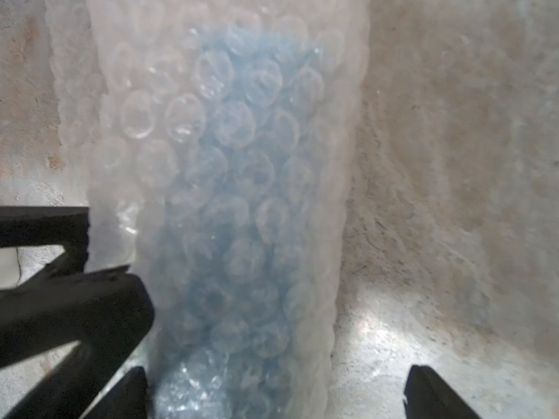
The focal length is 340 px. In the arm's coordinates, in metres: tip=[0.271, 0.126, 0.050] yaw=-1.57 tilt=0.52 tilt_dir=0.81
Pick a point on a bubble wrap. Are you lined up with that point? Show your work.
Bubble wrap: at (228, 27)
Spot straight below the gripper: (281, 377)
Offset right in the image ≈ -0.008 m
Offset up in the image ≈ 0.086 m
Image right, in the arm's axes = (cos(yaw), sin(yaw)) = (cos(-1.57), sin(-1.57)) = (0.001, -1.000)
Image up, in the arm's axes = (-sin(yaw), cos(yaw)) = (1.000, 0.001)
Move = offset right × image right + offset up × image up = -0.008 × (0.001, -1.000) + 0.086 × (1.000, 0.001) = (0.086, 0.008) m
Goal = tip + move = (0.271, 0.126) + (0.086, 0.008) = (0.357, 0.134) m
Length of the move = √(0.086² + 0.008²) = 0.086 m
Lined up (within 0.02 m)? 0.086 ≥ 0.02, so no
